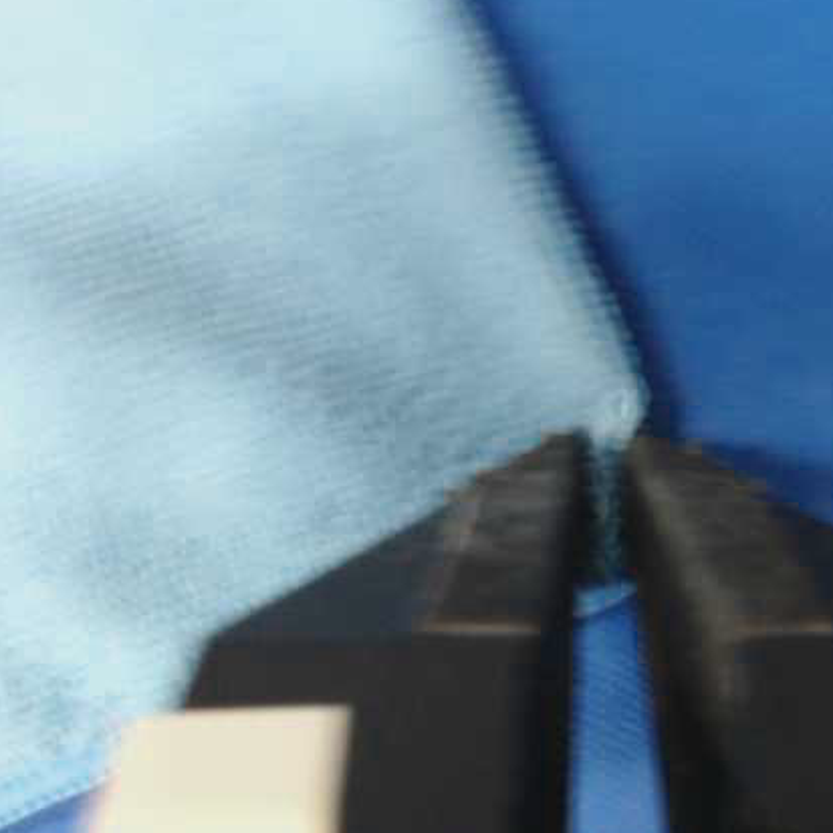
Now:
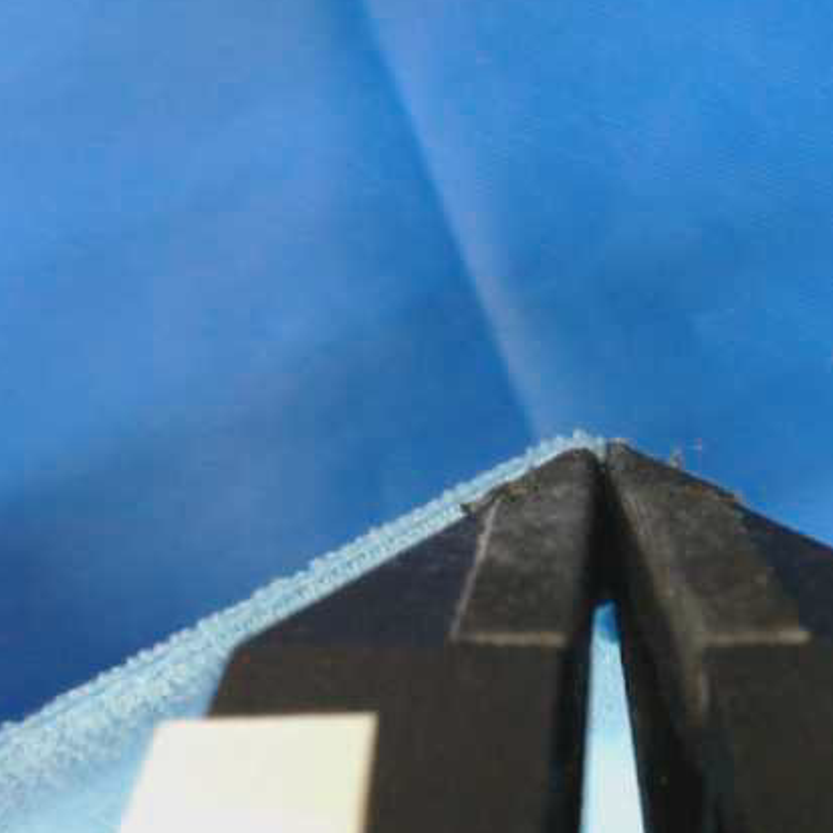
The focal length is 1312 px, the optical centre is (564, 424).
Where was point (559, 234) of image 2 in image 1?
out of view
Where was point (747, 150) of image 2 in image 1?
out of view
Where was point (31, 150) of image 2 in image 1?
out of view
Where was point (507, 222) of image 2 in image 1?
out of view
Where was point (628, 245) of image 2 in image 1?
out of view
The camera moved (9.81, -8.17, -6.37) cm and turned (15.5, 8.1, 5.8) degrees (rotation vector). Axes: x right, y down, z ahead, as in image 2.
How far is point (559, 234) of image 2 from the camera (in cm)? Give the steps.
Same point in image 1: out of view, so can't triangulate
Depth ≈ 26.3 cm
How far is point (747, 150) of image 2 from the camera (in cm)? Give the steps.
Same point in image 1: out of view, so can't triangulate
Depth ≈ 27.0 cm
